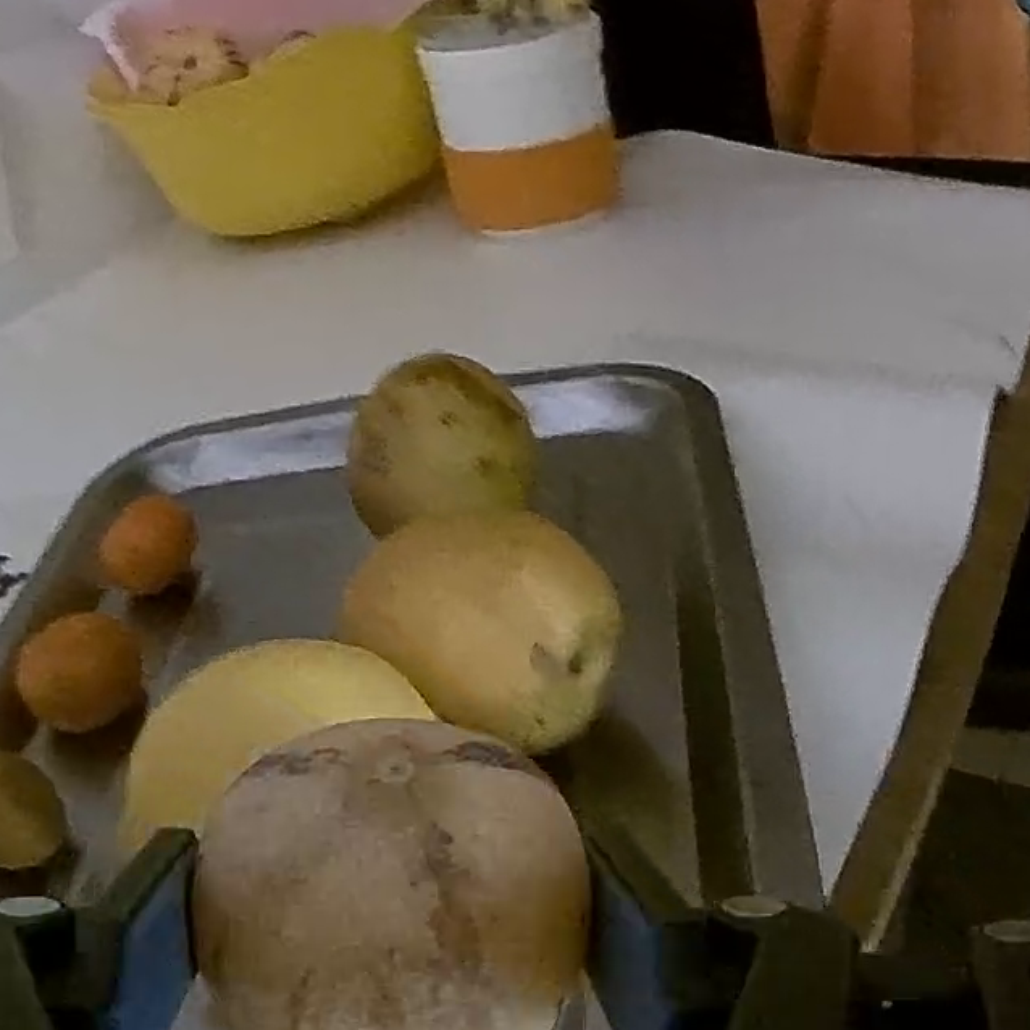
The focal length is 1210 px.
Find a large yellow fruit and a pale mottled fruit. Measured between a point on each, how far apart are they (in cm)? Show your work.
Large yellow fruit: pixel (489, 609), depth ≈ 22.9 cm
Pale mottled fruit: pixel (391, 893), depth ≈ 11.6 cm
Gap across the image ≈ 3.0 cm
Depth gap = 22.9 - 11.6 = 11.3 cm
Distance = √(gap across the image² + depth gap²) = √(3.0² + 11.3²) = 11.7 cm
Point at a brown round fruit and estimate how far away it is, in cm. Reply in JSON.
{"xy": [76, 675], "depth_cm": 29.2}
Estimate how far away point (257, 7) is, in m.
0.56
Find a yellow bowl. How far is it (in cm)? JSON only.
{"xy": [318, 136], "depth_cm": 53.8}
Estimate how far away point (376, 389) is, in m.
0.32
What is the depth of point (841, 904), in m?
0.21
